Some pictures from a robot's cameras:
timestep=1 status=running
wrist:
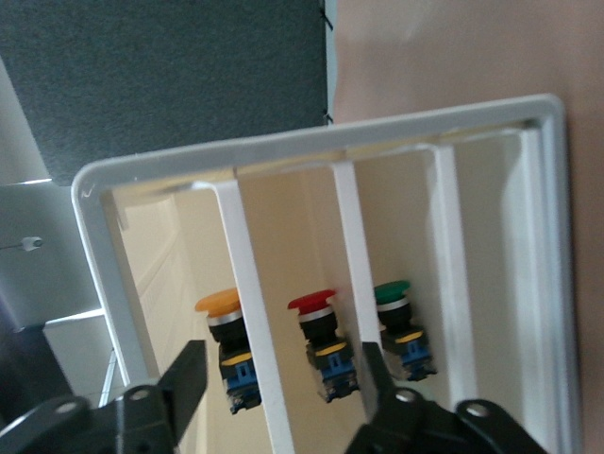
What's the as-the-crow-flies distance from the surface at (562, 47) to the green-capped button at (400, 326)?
225 millimeters
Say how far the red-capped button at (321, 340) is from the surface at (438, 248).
111 millimeters
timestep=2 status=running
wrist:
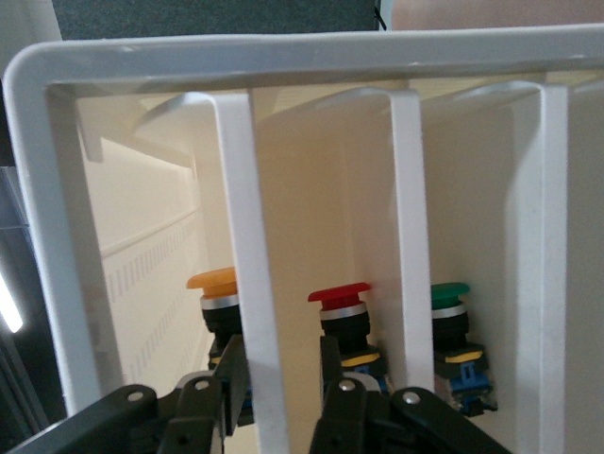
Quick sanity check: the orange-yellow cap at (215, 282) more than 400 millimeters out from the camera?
nope
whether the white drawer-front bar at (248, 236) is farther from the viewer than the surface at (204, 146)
nope
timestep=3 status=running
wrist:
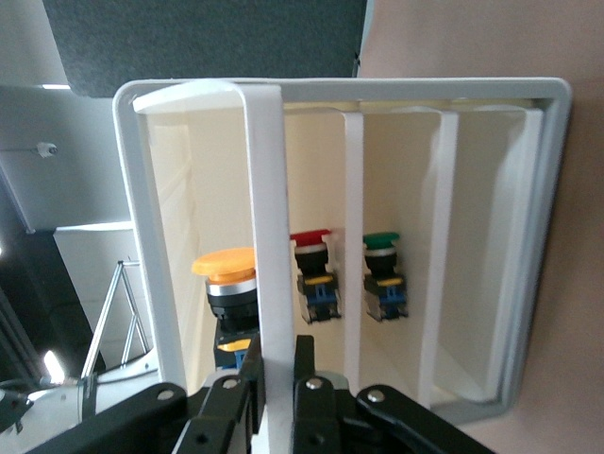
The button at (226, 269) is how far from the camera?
222 millimeters
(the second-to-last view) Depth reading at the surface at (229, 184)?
127 millimeters
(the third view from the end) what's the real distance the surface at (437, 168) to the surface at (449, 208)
27 millimeters
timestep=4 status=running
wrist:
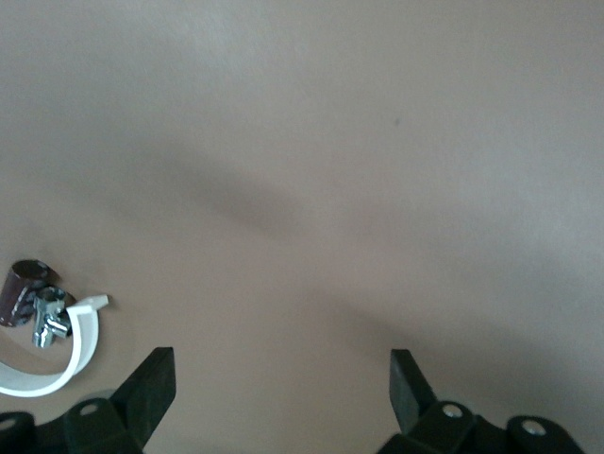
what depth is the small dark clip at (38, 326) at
348 millimeters
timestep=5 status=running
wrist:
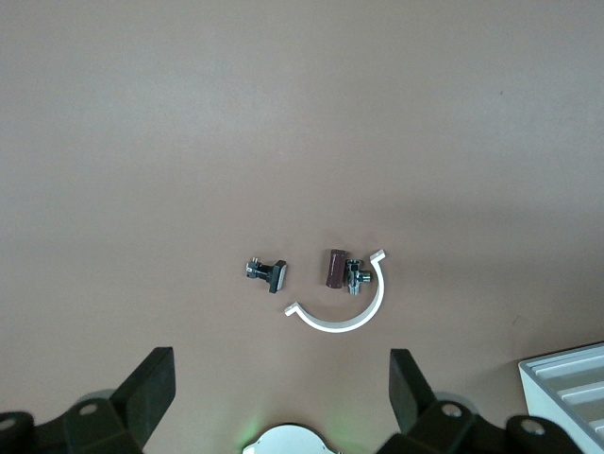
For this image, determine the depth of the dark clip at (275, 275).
610 millimeters
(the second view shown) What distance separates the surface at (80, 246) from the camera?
129 millimeters
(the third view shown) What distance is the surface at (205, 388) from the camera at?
121 millimeters
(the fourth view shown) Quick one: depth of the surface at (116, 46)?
292 millimeters
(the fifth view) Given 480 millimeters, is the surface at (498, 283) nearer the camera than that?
nope
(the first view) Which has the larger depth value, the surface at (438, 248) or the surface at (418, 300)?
the surface at (418, 300)
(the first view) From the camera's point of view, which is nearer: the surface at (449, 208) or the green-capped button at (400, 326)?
the surface at (449, 208)
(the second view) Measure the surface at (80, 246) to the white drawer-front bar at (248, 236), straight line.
59 millimeters
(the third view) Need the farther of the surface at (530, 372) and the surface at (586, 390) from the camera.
the surface at (530, 372)
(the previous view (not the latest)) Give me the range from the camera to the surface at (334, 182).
297 millimeters
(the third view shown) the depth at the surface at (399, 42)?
494 millimeters
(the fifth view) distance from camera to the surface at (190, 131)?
593 millimeters
